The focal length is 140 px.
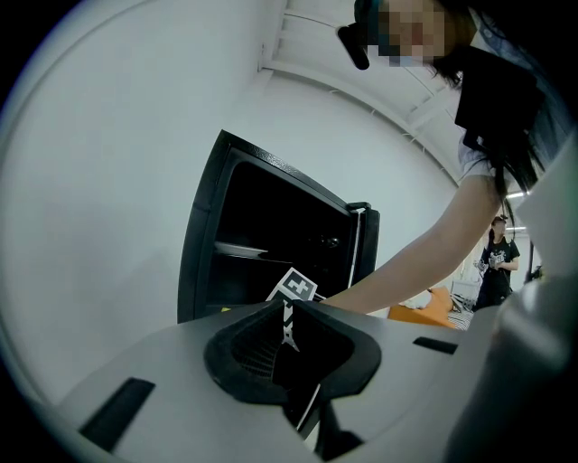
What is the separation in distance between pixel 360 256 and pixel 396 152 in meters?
1.79

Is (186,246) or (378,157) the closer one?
(186,246)

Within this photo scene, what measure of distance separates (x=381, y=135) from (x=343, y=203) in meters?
1.70

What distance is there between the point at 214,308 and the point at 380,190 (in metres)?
1.51

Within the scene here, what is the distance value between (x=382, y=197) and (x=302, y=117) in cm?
101.8

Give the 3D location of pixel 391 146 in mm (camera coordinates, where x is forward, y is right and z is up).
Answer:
(1269, 1240, 1038)

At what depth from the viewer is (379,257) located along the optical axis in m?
1.12

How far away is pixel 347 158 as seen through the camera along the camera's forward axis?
1036 mm

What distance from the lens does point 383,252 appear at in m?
1.13

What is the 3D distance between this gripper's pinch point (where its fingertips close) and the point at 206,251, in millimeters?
113

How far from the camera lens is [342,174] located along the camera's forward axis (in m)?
1.01

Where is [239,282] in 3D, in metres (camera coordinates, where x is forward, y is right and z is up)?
(0.489, -0.191, -0.197)

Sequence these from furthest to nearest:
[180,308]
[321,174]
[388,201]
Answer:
1. [388,201]
2. [321,174]
3. [180,308]

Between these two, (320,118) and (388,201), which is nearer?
(320,118)

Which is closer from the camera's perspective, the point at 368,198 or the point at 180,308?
the point at 180,308

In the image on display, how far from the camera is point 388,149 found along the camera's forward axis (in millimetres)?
1244

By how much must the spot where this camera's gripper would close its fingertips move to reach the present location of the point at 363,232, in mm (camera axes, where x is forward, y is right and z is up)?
(224, 187, 49)

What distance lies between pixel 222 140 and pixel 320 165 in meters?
0.96

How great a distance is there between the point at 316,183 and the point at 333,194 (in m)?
0.06

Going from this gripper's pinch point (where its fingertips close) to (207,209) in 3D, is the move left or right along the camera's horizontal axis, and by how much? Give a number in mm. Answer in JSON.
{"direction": "left", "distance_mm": 102}

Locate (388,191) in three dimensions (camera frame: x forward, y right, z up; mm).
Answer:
(1173, 1003, 405)

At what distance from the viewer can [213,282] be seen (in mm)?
428

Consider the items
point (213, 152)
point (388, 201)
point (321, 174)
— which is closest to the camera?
point (213, 152)

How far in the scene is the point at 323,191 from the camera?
277 mm

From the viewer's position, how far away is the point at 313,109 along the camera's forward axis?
0.98m

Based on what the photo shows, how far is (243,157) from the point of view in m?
0.17

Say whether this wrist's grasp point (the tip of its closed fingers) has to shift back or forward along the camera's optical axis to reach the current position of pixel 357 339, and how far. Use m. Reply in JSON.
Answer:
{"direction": "back", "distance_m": 0.061}
